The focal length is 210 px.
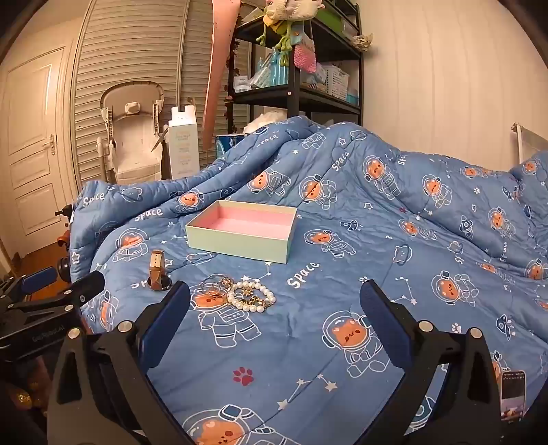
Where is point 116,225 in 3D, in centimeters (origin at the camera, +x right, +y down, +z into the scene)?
(-37.1, 1.2, 39.6)

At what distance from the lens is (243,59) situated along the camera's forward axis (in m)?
1.653

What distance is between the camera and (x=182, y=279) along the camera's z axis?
0.310m

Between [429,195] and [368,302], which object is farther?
[429,195]

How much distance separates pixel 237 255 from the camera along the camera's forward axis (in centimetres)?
38.0

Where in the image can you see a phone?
(513, 394)

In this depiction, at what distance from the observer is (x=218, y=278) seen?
32.3 centimetres

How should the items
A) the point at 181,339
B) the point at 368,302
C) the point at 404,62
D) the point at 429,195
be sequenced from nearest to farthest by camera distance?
the point at 368,302 < the point at 181,339 < the point at 429,195 < the point at 404,62

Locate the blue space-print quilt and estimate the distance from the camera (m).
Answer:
(377,222), 0.500 m

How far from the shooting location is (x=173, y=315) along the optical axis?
0.082 m

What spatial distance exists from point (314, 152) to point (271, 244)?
1.035ft

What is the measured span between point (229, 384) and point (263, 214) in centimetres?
38.4

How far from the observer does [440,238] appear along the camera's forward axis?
430mm

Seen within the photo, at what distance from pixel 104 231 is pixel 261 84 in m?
0.987

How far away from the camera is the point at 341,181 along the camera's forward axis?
55.1 cm

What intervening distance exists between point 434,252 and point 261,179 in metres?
0.463

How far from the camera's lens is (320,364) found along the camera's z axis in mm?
188

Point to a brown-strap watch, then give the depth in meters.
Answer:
[158, 272], 0.266 meters

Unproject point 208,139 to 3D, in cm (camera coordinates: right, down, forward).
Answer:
(-33.1, -41.2, 98.1)
